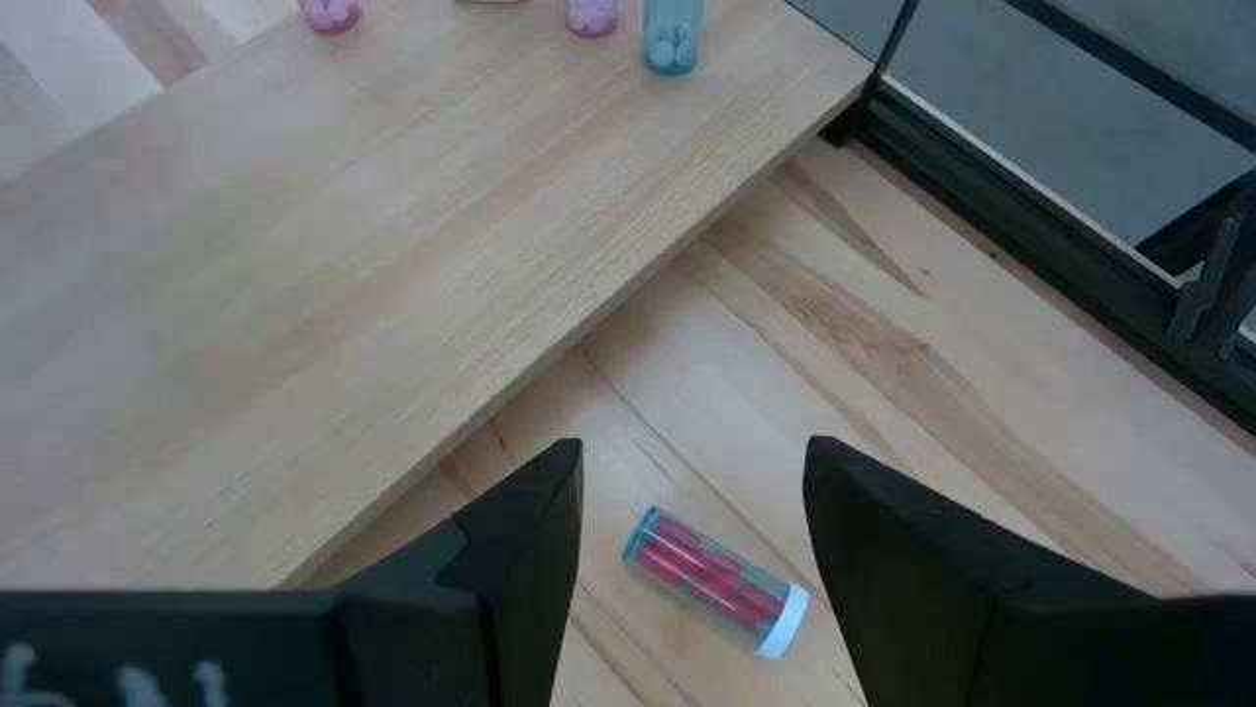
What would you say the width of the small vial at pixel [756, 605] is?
Best guess: 2.1 cm.
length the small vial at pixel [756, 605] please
About 6.4 cm, I think.
